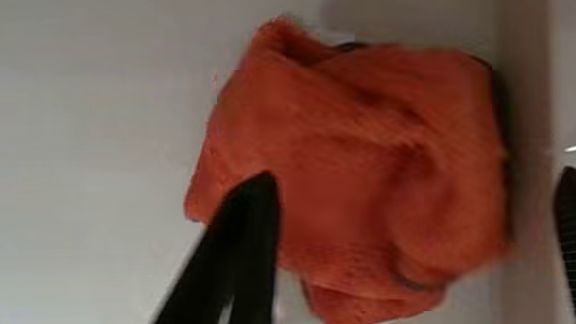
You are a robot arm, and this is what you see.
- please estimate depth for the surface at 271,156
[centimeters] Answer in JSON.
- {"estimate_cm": 23.8}
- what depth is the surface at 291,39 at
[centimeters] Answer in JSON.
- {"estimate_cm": 22.8}
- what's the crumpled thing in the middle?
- an orange cloth, like a towel
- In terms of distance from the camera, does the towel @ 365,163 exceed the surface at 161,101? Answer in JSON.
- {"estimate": false}
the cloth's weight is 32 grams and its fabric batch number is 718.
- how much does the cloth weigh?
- 32 grams
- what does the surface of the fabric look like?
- it looks soft and fuzzy, with lots of folds and wrinkles.
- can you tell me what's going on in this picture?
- a bunched-up orange cloth is lying on a pale surface, with dark gripper fingers reaching in from the edges.
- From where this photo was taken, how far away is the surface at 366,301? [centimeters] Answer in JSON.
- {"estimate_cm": 25.7}
